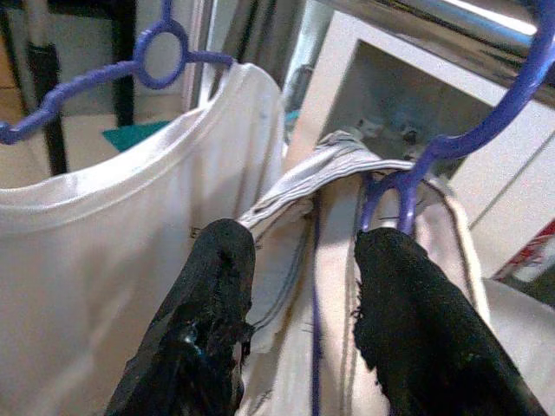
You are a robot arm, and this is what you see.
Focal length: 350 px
[request] Does the spot at pixel (138, 153) sit beyond the 6 inches mark from the camera? Write 1 for yes and 0 for no.
[reply] 1
[request] From the camera, how far is the spot at pixel (429, 219) in inches?
[reply] Close to 6 inches.
[request] I'm trying to tell which is farther from the camera, the spot at pixel (216, 308) or the spot at pixel (364, 326).
[reply] Farther: the spot at pixel (364, 326)
[request] Find the depth of the spot at pixel (367, 272). I need it in inches.
[reply] It's 4 inches away.
